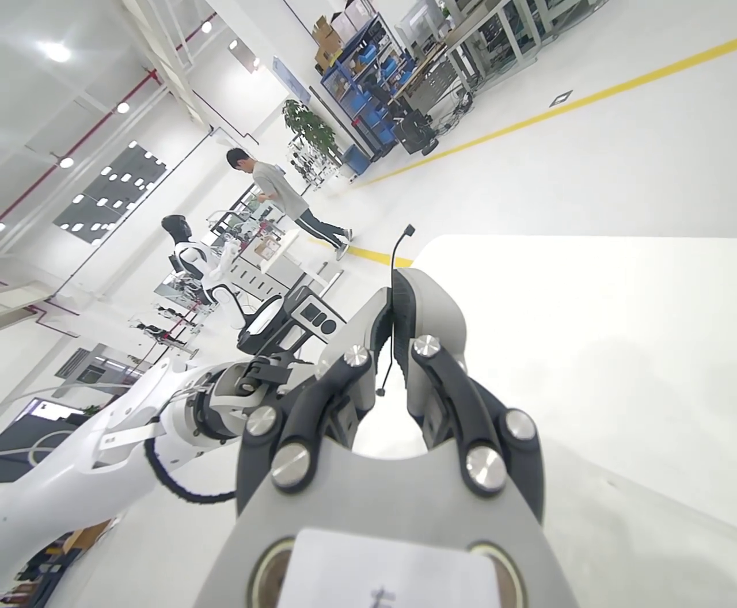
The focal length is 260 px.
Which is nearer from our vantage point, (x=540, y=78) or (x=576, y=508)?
(x=576, y=508)

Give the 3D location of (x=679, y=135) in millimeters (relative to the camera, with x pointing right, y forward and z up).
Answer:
(1264, 1121, 654)

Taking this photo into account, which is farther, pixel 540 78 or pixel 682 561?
pixel 540 78

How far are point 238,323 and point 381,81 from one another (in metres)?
4.24

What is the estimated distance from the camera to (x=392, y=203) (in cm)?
313.5

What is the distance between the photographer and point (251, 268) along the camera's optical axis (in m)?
3.32

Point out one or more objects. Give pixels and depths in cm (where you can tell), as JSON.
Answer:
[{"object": "worktop", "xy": [576, 298], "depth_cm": 30.7}, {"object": "upright black zip tie", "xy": [410, 230]}]

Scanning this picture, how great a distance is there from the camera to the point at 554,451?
0.768 ft

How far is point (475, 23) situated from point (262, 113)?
16.404 ft

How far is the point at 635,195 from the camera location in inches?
43.10

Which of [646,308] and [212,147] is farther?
[212,147]

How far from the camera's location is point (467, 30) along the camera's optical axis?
2.98 meters

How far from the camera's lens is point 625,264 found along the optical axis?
296mm

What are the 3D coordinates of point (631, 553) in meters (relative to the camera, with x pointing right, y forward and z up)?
(0.166, 0.174, -0.184)

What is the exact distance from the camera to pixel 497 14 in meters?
3.00

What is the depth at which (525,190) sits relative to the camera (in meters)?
1.61

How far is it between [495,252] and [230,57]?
301.62 inches

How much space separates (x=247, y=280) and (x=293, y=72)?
3.82m
